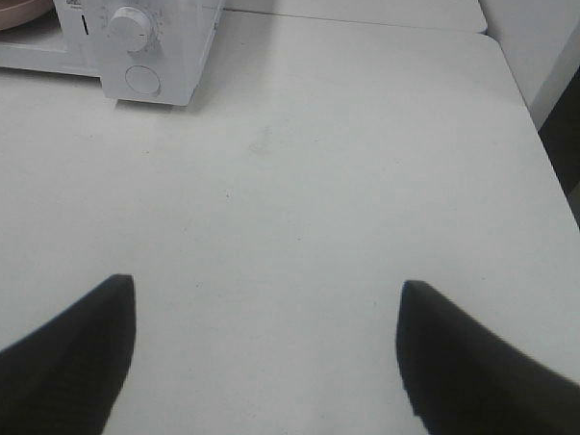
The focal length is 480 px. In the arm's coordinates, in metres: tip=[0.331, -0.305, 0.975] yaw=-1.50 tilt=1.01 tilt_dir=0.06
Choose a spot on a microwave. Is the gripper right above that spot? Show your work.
Microwave: pixel (152, 40)
Where the gripper would land: below the image
Offset right in the image ≈ -0.106 m
Offset up in the image ≈ 0.348 m
Image right, in the arm's axes = (cos(yaw), sin(yaw)) = (cos(-1.50), sin(-1.50)) = (0.071, -0.997)
Image up, in the arm's axes = (-sin(yaw), cos(yaw)) = (0.997, 0.071)
Move = offset right × image right + offset up × image up = -0.106 × (0.071, -0.997) + 0.348 × (0.997, 0.071) = (0.339, 0.130) m
Target = tip + move = (0.331, -0.305) + (0.339, 0.130) = (0.670, -0.175) m
Length of the move = √(0.339² + 0.130²) = 0.363 m
Lined up (within 0.02 m)? 0.363 ≥ 0.02, so no
